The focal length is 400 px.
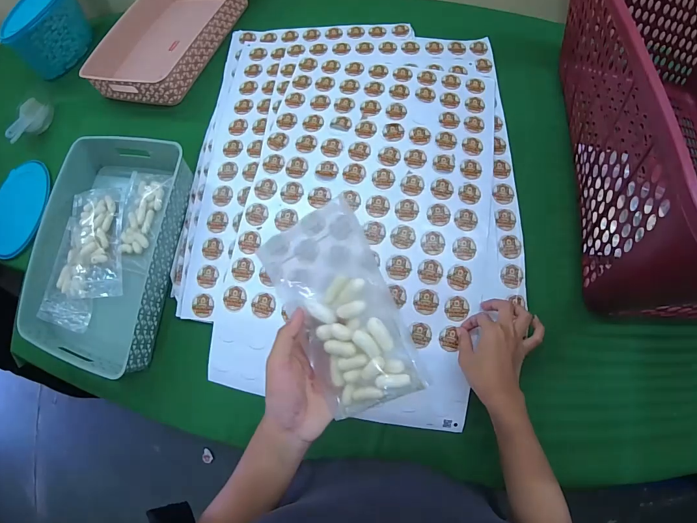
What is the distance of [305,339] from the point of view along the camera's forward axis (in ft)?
1.107

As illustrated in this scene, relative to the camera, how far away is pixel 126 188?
1.753 ft

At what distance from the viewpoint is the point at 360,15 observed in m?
0.624

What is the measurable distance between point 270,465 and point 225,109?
0.512 meters

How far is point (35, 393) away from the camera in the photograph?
116.0 centimetres

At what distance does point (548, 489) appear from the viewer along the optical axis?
1.053ft

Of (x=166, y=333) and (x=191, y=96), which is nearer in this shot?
(x=166, y=333)

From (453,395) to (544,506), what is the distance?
17.3cm

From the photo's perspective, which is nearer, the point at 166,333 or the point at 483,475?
the point at 483,475

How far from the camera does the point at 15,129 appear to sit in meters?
0.560

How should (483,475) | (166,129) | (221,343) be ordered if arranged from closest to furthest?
(483,475)
(221,343)
(166,129)

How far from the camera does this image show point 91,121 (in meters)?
0.624

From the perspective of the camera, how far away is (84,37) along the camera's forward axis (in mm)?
672

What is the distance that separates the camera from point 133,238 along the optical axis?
1.682 feet

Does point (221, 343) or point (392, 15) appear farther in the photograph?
point (392, 15)

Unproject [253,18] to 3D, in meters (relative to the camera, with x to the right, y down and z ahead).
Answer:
(-0.186, -0.458, 0.644)

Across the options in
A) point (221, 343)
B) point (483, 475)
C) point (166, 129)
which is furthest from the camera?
point (166, 129)

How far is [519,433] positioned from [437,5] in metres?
0.691

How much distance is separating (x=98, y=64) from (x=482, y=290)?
767 mm

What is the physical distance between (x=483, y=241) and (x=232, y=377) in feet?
1.181

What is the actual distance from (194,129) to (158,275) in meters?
0.245

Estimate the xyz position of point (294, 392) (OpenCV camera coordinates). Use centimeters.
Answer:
(-4.3, 10.3, 30.3)

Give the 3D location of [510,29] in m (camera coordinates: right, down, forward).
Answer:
(0.283, -0.407, 0.574)
